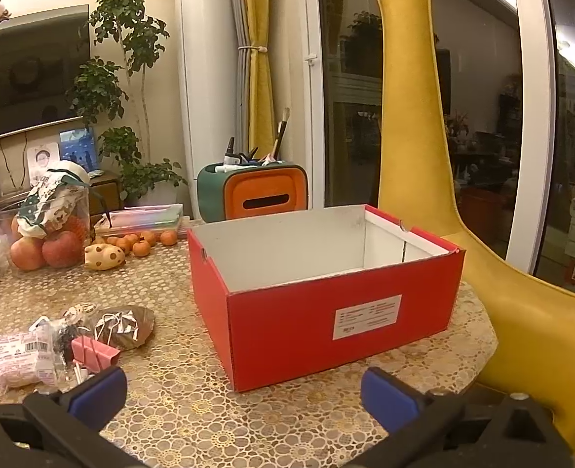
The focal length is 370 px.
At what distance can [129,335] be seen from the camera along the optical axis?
0.39m

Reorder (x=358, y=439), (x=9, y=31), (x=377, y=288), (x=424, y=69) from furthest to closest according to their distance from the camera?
(x=9, y=31), (x=424, y=69), (x=377, y=288), (x=358, y=439)

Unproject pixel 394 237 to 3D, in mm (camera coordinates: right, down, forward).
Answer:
(155, 3, 519)

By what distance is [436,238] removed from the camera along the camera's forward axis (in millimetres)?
442

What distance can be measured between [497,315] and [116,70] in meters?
2.02

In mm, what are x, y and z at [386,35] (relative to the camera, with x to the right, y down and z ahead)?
(216, -424, 681)

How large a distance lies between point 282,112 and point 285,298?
1667 millimetres

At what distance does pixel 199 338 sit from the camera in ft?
1.40

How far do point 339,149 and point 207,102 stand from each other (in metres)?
0.74

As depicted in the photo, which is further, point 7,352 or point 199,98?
point 199,98

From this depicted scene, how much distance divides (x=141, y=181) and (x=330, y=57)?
1.17 m

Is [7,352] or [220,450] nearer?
[220,450]

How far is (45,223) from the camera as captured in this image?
58.8 cm

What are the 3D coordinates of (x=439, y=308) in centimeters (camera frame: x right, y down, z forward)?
(18.5, 8.4, 41.2)

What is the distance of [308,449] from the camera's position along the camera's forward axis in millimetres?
269

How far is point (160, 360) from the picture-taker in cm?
37.9

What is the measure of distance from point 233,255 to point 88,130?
179.4cm

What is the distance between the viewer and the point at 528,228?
965 mm

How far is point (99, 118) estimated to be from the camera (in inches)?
70.85

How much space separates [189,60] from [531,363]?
1911mm

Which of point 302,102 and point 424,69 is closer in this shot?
point 424,69

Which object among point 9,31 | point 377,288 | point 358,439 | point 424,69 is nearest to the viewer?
point 358,439

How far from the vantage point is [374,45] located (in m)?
2.00
